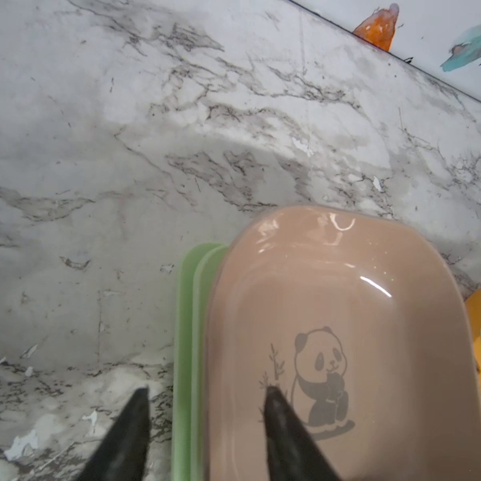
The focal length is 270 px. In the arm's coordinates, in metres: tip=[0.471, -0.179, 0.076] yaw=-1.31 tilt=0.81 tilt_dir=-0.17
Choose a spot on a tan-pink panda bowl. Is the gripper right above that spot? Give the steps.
Tan-pink panda bowl: pixel (334, 300)
Where the gripper would land: (160, 369)
Gap right in the image ≈ 0.104 m
Gap up in the image ≈ 0.035 m
Image right, in the arm's axes = (cos(yaw), sin(yaw)) = (cos(-1.31), sin(-1.31)) = (0.258, -0.966)
Image up, in the arm's axes = (-sin(yaw), cos(yaw)) = (0.966, 0.258)
Move = gap right × image right + gap up × image up = 0.104 × (0.258, -0.966) + 0.035 × (0.966, 0.258) = (0.061, -0.091) m
Target = tip + move = (0.471, -0.179) + (0.061, -0.091) = (0.532, -0.270) m
Distance to move = √(0.061² + (-0.091)²) = 0.110 m
Lined up (within 0.02 m)? 0.110 ≥ 0.02, so no
